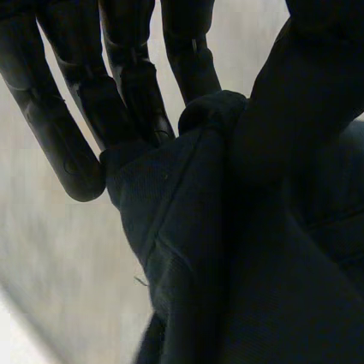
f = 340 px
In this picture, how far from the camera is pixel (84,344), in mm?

Maybe 600 mm.

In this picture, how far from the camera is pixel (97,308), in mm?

Maybe 588 mm.

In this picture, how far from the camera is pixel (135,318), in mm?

Maybe 589 mm.

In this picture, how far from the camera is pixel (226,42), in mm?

Maybe 569 mm.

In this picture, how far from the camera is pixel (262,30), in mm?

Maybe 569 mm.

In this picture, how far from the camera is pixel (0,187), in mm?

Maybe 585 mm.

